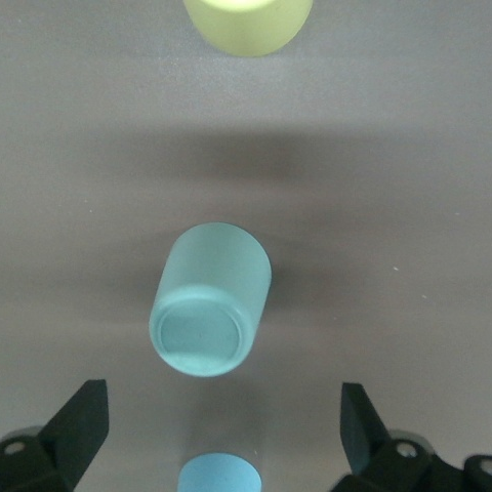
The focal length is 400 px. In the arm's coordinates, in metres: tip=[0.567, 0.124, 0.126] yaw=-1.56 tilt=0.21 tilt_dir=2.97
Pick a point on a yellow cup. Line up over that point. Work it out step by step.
Yellow cup: at (247, 24)
Going straight down, the gripper lands at: (236, 333)
Gap right in the picture ≈ 0.008 m
Gap up in the picture ≈ 0.148 m
Picture right, in the arm's axes = (cos(yaw), sin(yaw)) = (cos(-1.56), sin(-1.56)) = (0.011, -1.000)
Picture up, in the arm's axes = (-sin(yaw), cos(yaw)) = (1.000, 0.011)
Move = gap right × picture right + gap up × picture up = 0.008 × (0.011, -1.000) + 0.148 × (1.000, 0.011) = (0.148, -0.006) m
Target = tip + move = (0.567, 0.124) + (0.148, -0.006) = (0.715, 0.118) m
Distance to move = √(0.148² + (-0.006)²) = 0.148 m
Lined up before moving (within 0.02 m)? 0.148 ≥ 0.02, so no
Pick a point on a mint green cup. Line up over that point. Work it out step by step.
Mint green cup: at (208, 314)
Going straight down, the gripper lands at: (236, 333)
Gap right in the picture ≈ -0.014 m
Gap up in the picture ≈ 0.012 m
Picture right, in the arm's axes = (cos(yaw), sin(yaw)) = (cos(-1.56), sin(-1.56)) = (0.011, -1.000)
Picture up, in the arm's axes = (-sin(yaw), cos(yaw)) = (1.000, 0.011)
Move = gap right × picture right + gap up × picture up = -0.014 × (0.011, -1.000) + 0.012 × (1.000, 0.011) = (0.012, 0.014) m
Target = tip + move = (0.567, 0.124) + (0.012, 0.014) = (0.579, 0.138) m
Distance to move = √(0.012² + 0.014²) = 0.018 m
Lined up before moving (within 0.02 m)? 0.018 < 0.02, so yes
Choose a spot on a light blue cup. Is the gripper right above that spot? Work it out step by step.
Light blue cup: at (218, 474)
Going straight down, the gripper lands at: (236, 333)
Gap right in the picture ≈ -0.025 m
Gap up in the picture ≈ -0.178 m
Picture right, in the arm's axes = (cos(yaw), sin(yaw)) = (cos(-1.56), sin(-1.56)) = (0.011, -1.000)
Picture up, in the arm's axes = (-sin(yaw), cos(yaw)) = (1.000, 0.011)
Move = gap right × picture right + gap up × picture up = -0.025 × (0.011, -1.000) + (-0.178) × (1.000, 0.011) = (-0.178, 0.023) m
Target = tip + move = (0.567, 0.124) + (-0.178, 0.023) = (0.389, 0.147) m
Distance to move = √((-0.178)² + 0.023²) = 0.179 m
Lined up (within 0.02 m)? 0.179 ≥ 0.02, so no
